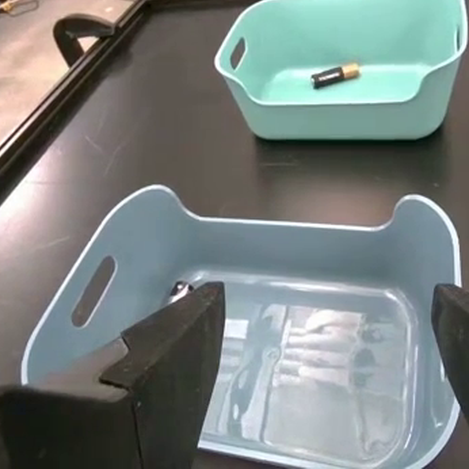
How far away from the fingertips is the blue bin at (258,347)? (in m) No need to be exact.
0.19 m

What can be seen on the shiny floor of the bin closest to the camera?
It has pale, blurry reflections across its glossy surface.

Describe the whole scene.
Two plastic bins sit on a dark tabletop, a grey-blue one in front and a mint green one behind it. A black and copper-coloured battery lies in the green bin, and a small shiny object is partly hidden behind a gripper finger in the front bin. Dark gripper fingers reach in from both sides of the view.

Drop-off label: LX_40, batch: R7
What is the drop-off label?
LX_40

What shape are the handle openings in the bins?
They are elongated ovals with rounded ends.

